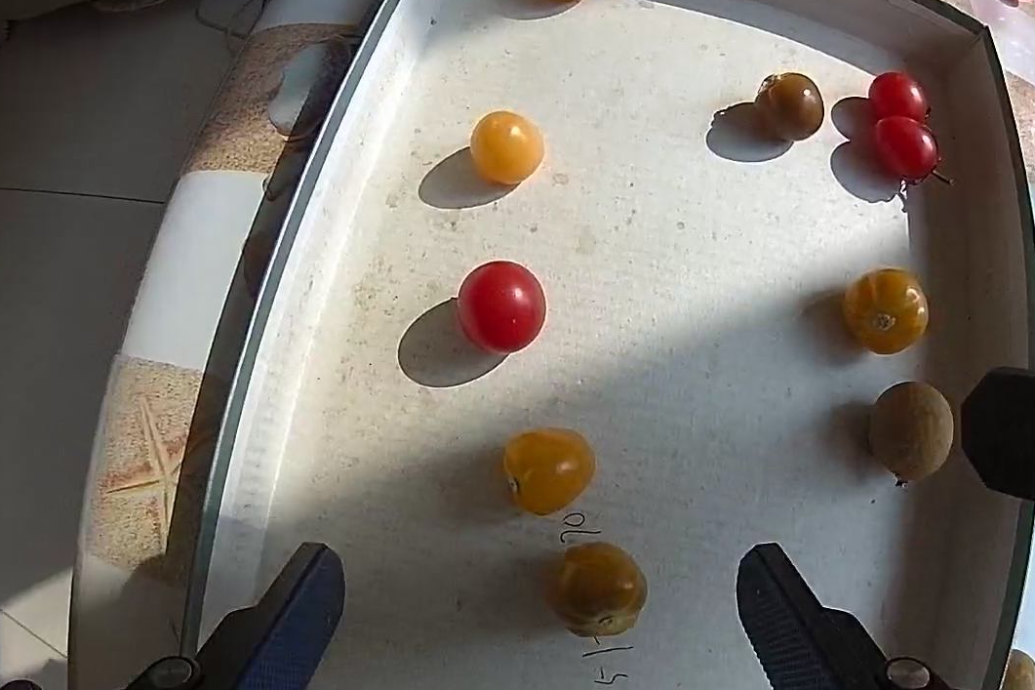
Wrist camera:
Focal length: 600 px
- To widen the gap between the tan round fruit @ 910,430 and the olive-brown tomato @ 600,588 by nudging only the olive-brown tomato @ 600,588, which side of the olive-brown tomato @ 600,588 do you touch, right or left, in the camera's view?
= right
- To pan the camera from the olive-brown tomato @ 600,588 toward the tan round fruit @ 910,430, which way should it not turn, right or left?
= left
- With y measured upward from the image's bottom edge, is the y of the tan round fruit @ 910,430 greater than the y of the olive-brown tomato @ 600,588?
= yes
